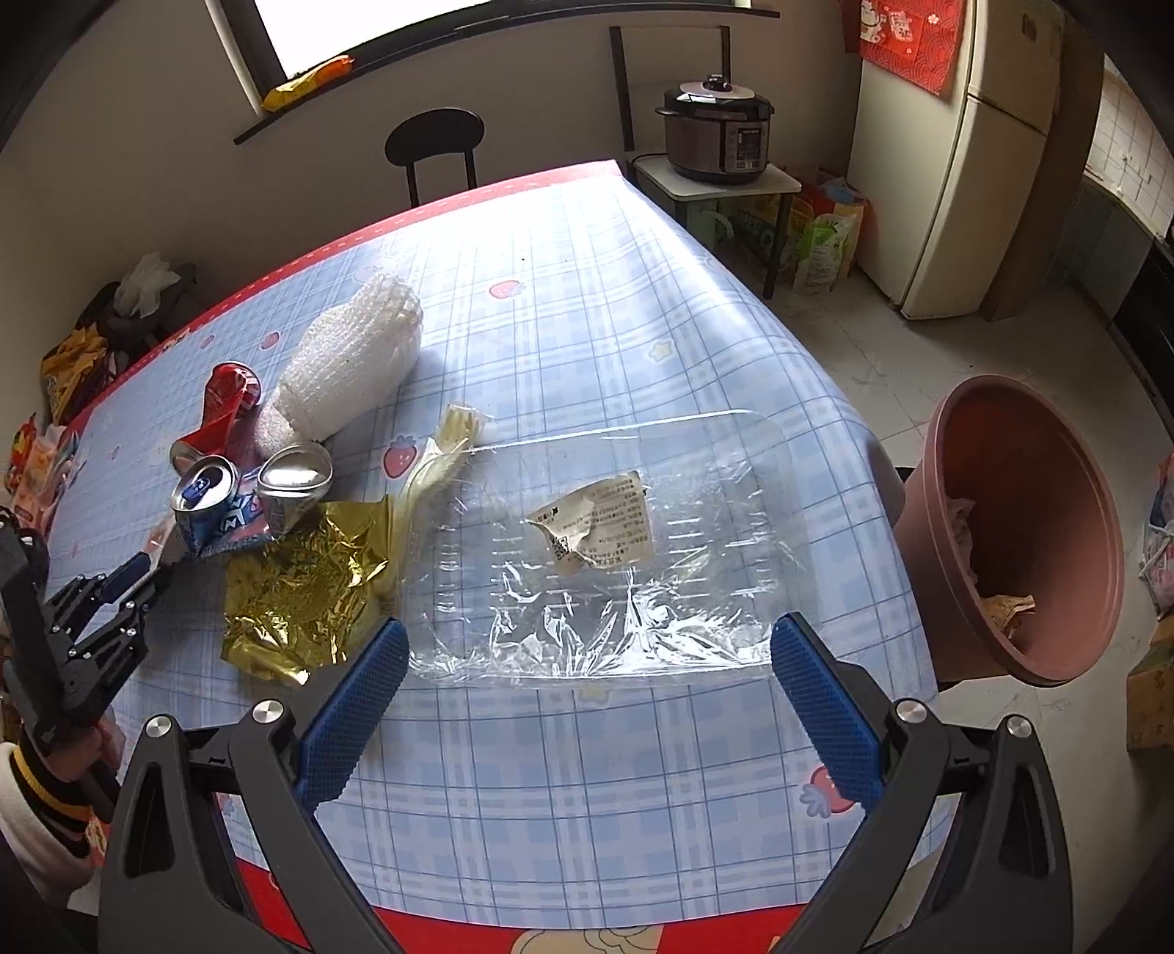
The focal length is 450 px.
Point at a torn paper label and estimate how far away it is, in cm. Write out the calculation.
Location: (596, 525)
Opposite edges: (550, 542), (647, 512)
Size in the image = √((647 − 550)² + (542 − 512)²) = 102 px
Physical size ≈ 4.7 cm
Depth = focal length × physical size / size in the image = 450 × 4.7 / 102 = 20.7 cm
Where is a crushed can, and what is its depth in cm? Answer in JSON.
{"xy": [295, 478], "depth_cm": 22.3}
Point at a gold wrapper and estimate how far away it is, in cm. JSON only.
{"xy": [295, 597], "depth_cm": 21.0}
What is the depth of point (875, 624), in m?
0.149
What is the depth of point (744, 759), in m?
0.158
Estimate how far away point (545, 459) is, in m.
0.249
